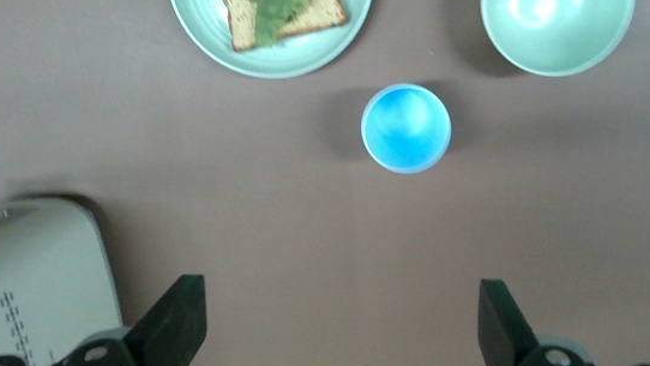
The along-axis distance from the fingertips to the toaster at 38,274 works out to 9.3 inches.
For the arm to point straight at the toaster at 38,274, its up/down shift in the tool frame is 3.4 inches down.
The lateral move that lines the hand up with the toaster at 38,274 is 11.2 inches to the left.
